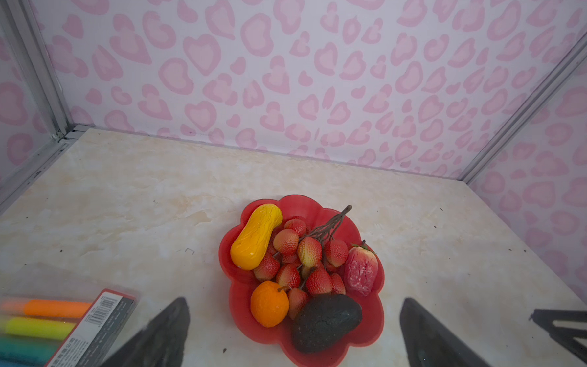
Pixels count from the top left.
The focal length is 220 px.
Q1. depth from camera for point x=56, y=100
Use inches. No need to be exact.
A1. 18

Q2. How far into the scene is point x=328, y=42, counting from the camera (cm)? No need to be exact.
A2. 49

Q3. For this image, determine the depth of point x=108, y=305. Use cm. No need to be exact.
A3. 26

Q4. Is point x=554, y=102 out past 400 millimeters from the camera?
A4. Yes.

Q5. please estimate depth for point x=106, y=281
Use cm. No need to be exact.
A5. 29

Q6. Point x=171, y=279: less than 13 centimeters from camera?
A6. No.

